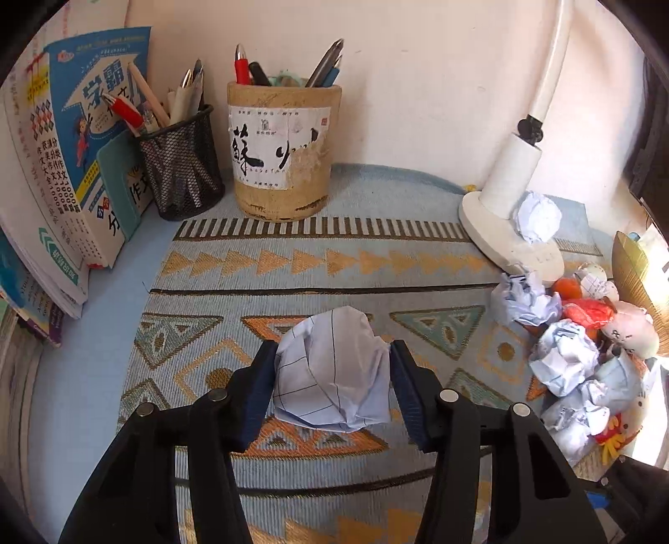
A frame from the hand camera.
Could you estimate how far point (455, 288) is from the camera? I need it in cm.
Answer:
around 20 cm
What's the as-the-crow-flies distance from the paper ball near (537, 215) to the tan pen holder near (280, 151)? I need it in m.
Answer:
around 0.26 m
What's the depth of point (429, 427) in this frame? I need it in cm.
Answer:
around 6 cm
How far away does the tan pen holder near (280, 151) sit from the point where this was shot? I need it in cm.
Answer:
around 17 cm
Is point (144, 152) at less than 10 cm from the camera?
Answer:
nope
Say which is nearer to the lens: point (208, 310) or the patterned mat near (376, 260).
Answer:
point (208, 310)
